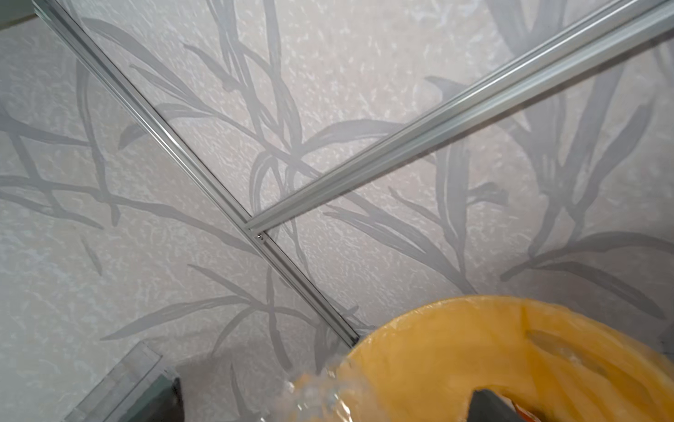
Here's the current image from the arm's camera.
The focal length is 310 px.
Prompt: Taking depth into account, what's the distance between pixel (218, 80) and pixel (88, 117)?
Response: 30.1 centimetres

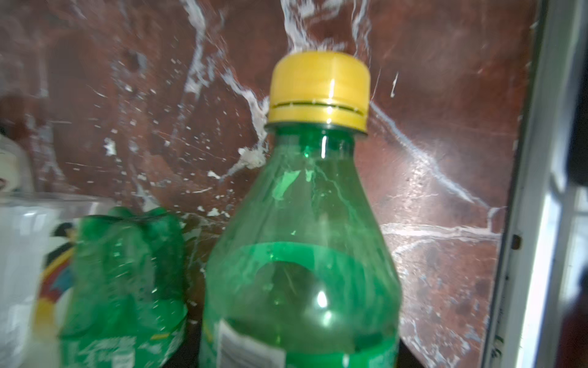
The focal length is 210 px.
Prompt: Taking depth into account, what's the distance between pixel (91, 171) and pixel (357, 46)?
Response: 24.5 centimetres

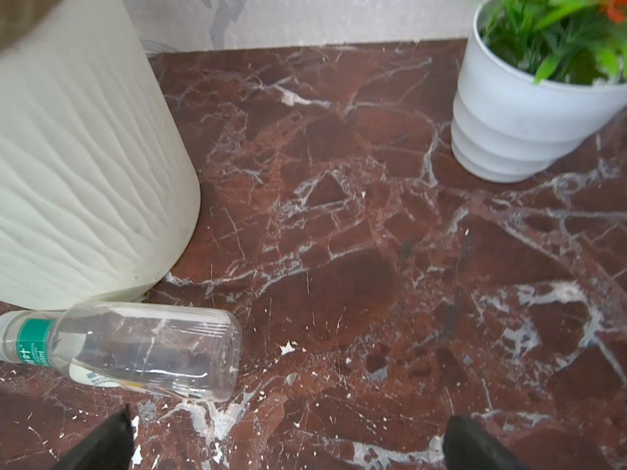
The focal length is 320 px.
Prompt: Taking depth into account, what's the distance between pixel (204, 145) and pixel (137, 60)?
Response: 17.1 centimetres

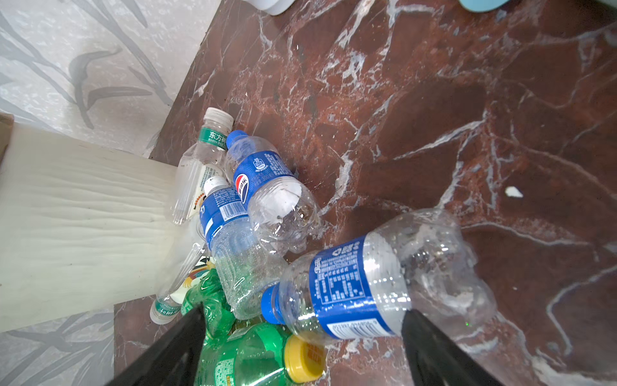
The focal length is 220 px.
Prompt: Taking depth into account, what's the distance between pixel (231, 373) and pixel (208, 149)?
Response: 24.5 centimetres

